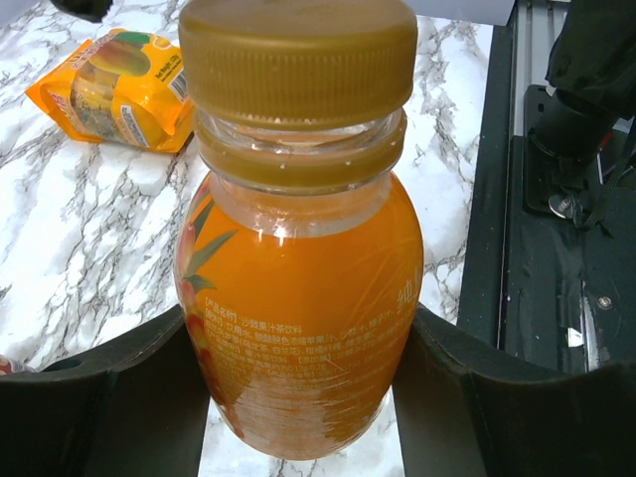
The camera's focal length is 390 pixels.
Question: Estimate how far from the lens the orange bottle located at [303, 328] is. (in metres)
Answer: 0.074

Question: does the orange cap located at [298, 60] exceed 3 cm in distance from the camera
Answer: Yes

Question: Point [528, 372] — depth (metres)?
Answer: 0.068

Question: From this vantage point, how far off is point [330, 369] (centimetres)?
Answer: 8.2

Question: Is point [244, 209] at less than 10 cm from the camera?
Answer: Yes

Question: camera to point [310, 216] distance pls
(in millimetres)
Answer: 69

